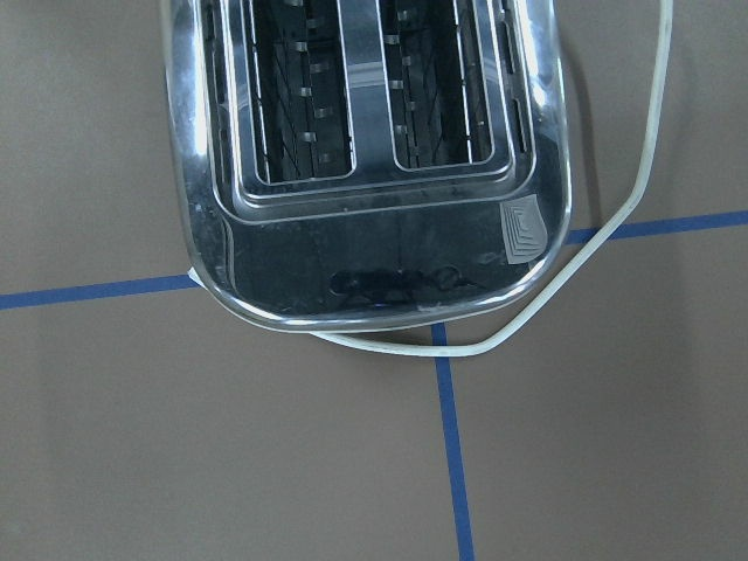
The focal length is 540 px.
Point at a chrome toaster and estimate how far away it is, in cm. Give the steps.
Pixel: (361, 153)
Endpoints: (177, 170), (568, 153)
Size in pixels = sqrt((568 - 177)^2 + (170 - 153)^2) = 391 px
True size: about 15.1 cm
Depth = focal length * true size / size in pixels = 540 * 15.1 / 391 = 20.9 cm
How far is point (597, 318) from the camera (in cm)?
38.3
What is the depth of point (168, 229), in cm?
38.8
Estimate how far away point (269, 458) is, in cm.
37.4
